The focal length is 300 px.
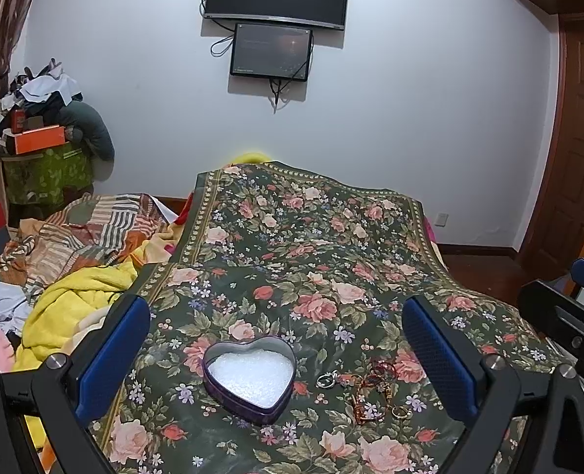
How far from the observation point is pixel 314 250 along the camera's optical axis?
64.5 centimetres

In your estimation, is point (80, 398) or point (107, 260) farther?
point (107, 260)

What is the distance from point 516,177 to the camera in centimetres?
174.2

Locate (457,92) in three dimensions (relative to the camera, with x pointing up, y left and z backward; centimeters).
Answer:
(85.1, -102.4, -147.7)

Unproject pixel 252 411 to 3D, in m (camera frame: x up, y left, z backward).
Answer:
(-0.169, 0.035, -0.253)

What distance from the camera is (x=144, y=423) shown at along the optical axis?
238 millimetres

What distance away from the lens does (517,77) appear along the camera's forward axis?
55.87 inches

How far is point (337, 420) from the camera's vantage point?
277 mm

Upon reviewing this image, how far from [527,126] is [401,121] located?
3.588ft

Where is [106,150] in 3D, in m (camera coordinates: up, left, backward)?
(0.479, 1.062, -1.434)

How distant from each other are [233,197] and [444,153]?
1.46 meters

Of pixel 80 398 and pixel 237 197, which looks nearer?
pixel 80 398

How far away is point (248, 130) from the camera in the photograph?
154.1cm

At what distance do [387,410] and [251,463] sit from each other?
0.17 meters

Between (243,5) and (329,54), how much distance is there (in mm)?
527

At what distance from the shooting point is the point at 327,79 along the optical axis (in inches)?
56.44

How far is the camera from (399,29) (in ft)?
4.29

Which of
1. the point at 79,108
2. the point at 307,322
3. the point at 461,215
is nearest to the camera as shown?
the point at 307,322

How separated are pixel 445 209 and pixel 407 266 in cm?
128.4

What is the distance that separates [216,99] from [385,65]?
0.95 metres

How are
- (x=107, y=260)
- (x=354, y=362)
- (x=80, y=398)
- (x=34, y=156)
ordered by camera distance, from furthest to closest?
(x=34, y=156) → (x=107, y=260) → (x=354, y=362) → (x=80, y=398)

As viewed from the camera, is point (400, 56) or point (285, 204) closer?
point (285, 204)

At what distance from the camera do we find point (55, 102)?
103.7cm
